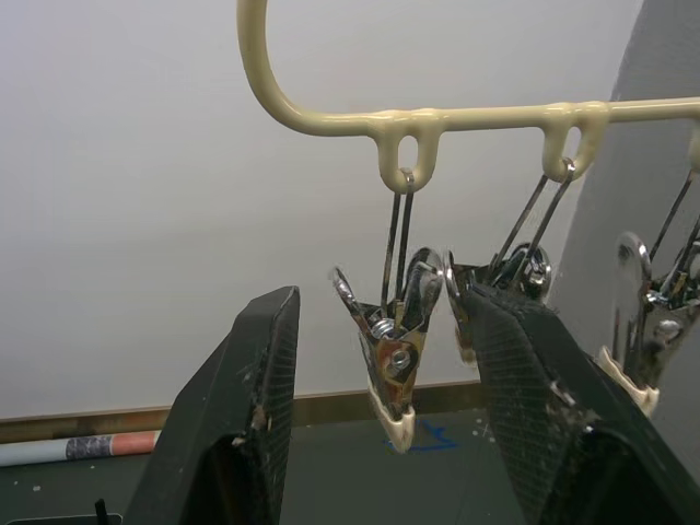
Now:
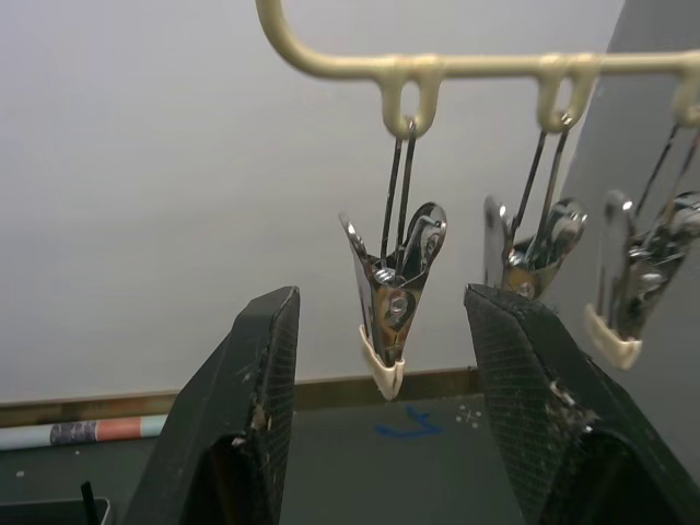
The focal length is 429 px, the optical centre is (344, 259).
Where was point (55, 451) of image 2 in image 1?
[70, 465]
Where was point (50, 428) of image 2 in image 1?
[66, 442]
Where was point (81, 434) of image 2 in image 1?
[96, 448]
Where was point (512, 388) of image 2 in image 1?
on the gripper
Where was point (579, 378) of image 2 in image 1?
on the gripper
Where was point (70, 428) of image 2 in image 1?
[85, 442]
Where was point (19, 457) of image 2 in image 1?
[35, 471]
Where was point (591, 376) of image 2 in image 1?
on the gripper
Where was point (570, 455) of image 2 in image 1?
on the gripper
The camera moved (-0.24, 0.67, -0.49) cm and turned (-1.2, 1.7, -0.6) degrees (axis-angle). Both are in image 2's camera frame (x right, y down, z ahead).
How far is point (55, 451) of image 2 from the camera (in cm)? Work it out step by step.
Same point in image 1: (70, 465)
Lens distortion: small
With the camera's turn undone = (70, 465) rotated by (1.2, -1.7, 0.6) degrees = (52, 455)
Shift in y = 455 − 451 = 4 px, too small to triangulate
Estimated depth ≈ 90.5 cm
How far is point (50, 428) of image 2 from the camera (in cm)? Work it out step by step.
Same point in image 1: (66, 442)
Lens distortion: small
With the camera's turn undone = (66, 442) rotated by (1.2, -1.7, 0.6) degrees = (48, 432)
Shift in y = 432 − 428 = 4 px, too small to triangulate
Estimated depth ≈ 90.6 cm
